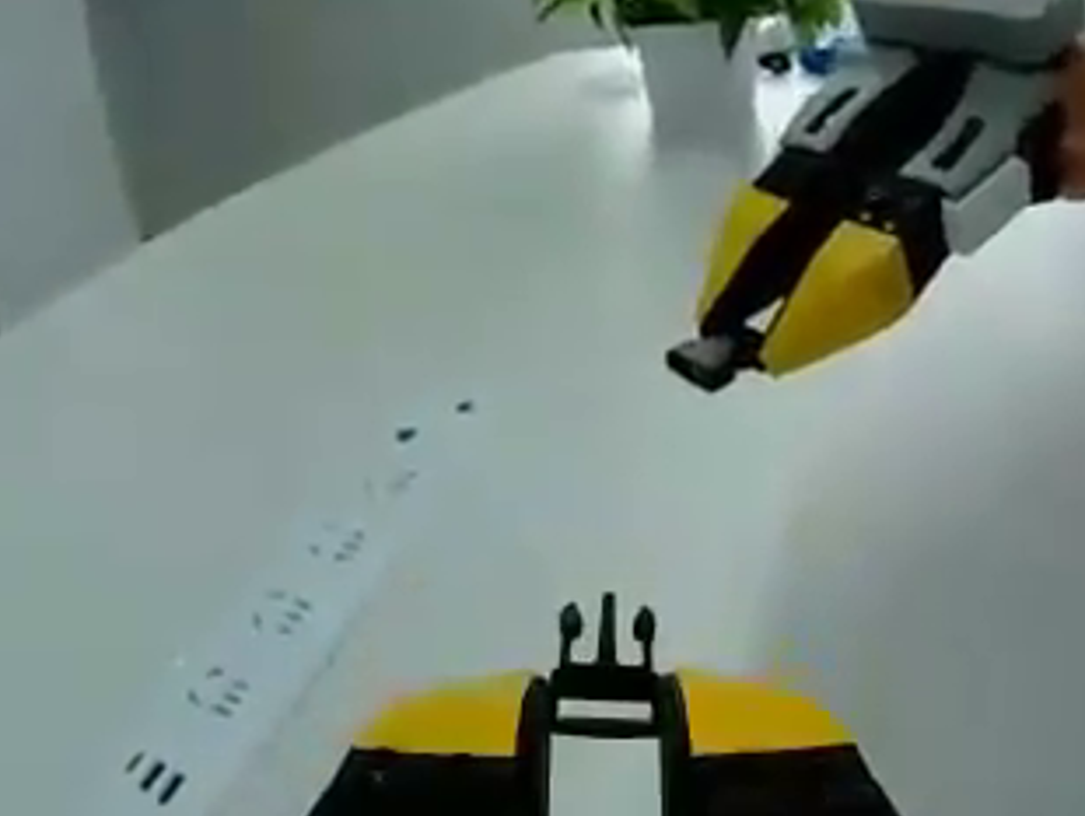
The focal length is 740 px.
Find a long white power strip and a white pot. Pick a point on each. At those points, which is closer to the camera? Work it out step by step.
Long white power strip: at (218, 702), depth ≈ 21.6 cm
White pot: at (701, 89), depth ≈ 81.0 cm
Comparison: 21.6 < 81.0
Closer to the camera: long white power strip
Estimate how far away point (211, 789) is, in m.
0.18
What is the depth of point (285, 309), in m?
0.52
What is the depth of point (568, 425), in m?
0.34
